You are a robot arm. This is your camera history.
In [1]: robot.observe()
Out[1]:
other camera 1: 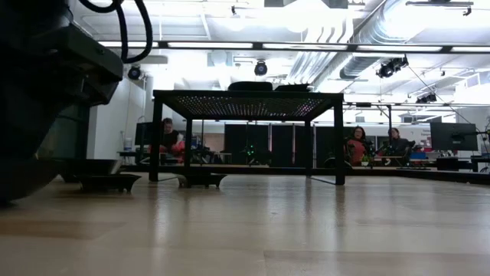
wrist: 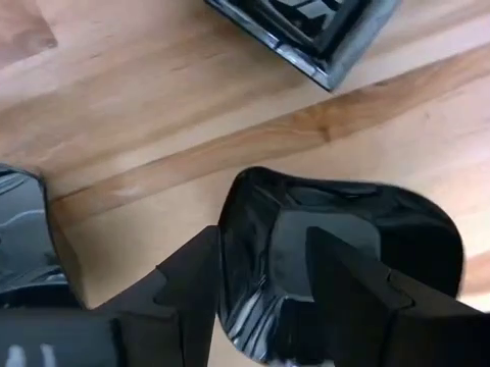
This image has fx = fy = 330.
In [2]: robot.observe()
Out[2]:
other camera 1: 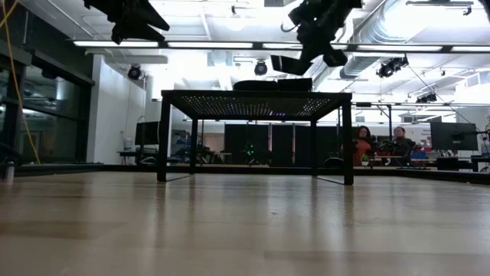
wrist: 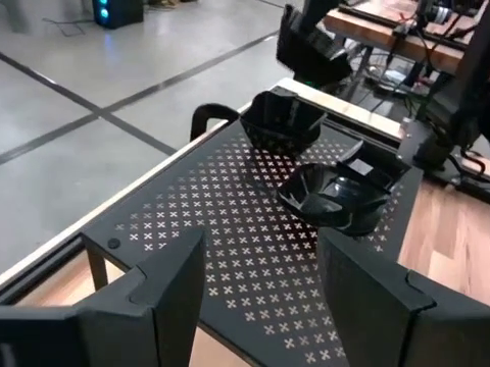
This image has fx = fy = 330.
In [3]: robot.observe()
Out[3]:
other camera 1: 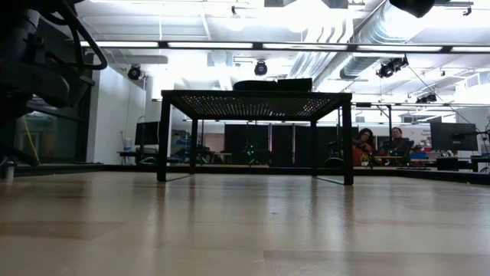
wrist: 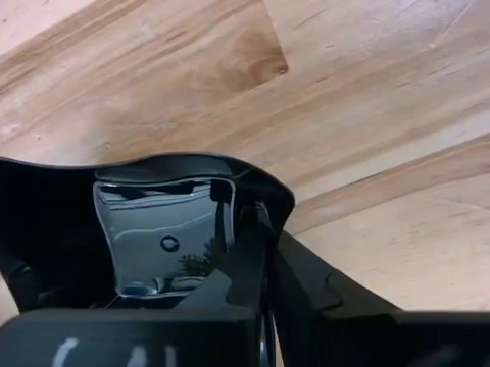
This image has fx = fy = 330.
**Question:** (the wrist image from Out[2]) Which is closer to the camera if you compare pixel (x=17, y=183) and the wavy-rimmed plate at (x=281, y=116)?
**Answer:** the wavy-rimmed plate at (x=281, y=116)

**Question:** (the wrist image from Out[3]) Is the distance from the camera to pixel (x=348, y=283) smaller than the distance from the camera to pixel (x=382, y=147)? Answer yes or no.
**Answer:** yes

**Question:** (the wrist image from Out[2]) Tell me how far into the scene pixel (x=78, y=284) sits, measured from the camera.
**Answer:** about 39 cm

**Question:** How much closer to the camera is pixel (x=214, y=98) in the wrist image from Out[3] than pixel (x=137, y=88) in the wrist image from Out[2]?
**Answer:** 238 cm

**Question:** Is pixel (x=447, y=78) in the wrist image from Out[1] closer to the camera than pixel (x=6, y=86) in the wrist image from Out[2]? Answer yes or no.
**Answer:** yes

